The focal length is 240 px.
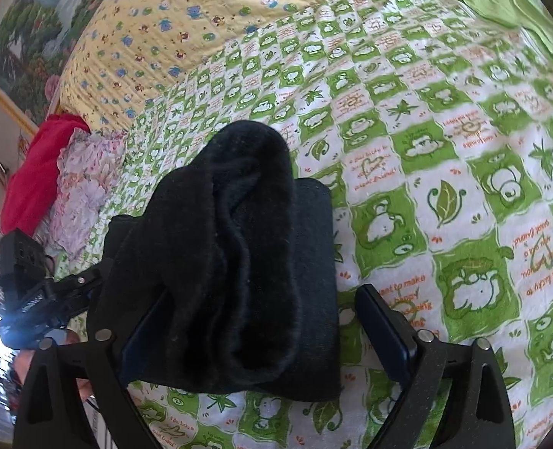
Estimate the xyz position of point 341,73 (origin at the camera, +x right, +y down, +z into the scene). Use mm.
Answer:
(80, -178, 231)

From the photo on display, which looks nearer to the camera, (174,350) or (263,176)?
(174,350)

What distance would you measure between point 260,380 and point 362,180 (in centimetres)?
13.1

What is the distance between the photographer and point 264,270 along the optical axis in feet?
0.282

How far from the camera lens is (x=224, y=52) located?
1.284ft

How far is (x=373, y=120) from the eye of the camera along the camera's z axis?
0.169m

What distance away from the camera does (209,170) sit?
0.088m

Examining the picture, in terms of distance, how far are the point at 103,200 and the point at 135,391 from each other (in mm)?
533

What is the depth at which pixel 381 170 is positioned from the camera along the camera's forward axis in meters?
0.140

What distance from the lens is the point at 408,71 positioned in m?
0.170

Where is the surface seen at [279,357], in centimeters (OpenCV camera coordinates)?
(0.1, 4.4, 6.9)

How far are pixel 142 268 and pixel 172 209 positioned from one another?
0.128 feet

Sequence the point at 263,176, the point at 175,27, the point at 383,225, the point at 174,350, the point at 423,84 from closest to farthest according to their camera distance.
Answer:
1. the point at 174,350
2. the point at 263,176
3. the point at 383,225
4. the point at 423,84
5. the point at 175,27

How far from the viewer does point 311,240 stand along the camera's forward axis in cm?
11.4

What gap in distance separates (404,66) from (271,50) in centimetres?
26.9

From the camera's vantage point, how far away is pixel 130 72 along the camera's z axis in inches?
17.66

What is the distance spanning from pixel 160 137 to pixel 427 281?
1.693 ft

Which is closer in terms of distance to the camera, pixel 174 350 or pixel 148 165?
pixel 174 350

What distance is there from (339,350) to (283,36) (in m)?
0.472

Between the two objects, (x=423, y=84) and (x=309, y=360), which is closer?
(x=309, y=360)

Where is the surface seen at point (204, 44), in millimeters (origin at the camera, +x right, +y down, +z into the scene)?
(-162, -420, 411)

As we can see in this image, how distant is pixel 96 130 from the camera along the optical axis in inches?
22.16

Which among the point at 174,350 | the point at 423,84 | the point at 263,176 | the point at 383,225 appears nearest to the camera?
the point at 174,350
